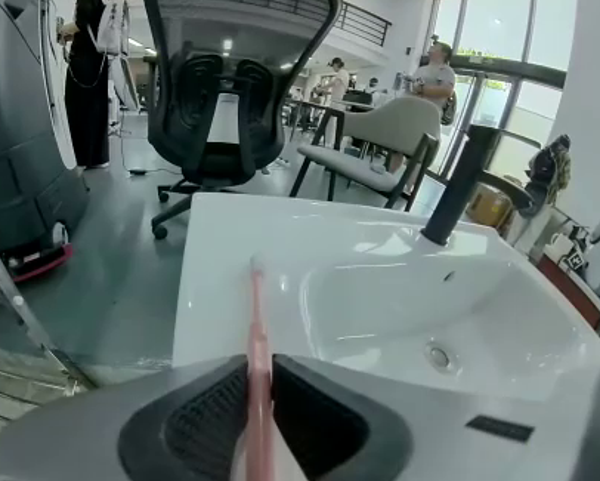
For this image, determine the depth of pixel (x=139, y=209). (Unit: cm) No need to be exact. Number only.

97

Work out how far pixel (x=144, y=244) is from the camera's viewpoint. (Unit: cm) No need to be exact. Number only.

78

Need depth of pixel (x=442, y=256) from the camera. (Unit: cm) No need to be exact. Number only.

29

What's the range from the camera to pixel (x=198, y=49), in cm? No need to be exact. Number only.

47

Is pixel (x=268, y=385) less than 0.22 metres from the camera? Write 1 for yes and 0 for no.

1

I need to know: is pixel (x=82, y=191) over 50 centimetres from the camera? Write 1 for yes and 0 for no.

1

